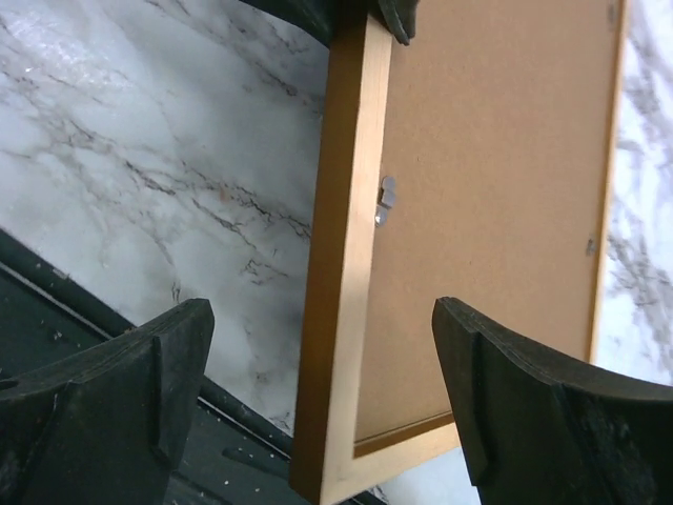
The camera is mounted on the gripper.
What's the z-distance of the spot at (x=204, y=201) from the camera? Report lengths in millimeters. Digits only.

248

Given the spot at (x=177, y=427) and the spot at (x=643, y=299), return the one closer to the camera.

spot at (x=177, y=427)

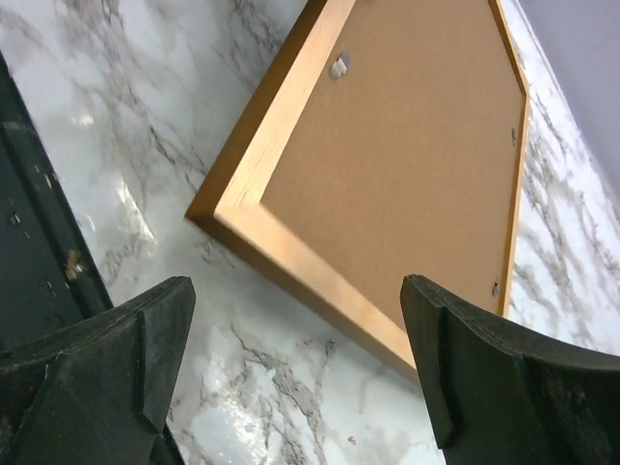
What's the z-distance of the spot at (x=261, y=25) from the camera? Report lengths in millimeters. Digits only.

341

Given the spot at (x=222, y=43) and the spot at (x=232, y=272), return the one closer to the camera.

spot at (x=232, y=272)

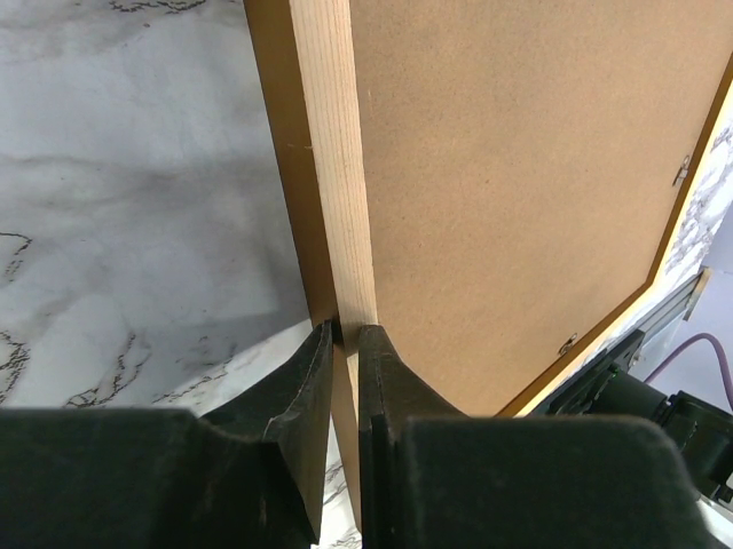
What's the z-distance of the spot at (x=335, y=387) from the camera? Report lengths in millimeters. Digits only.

174

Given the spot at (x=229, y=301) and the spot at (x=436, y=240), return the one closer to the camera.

spot at (x=229, y=301)

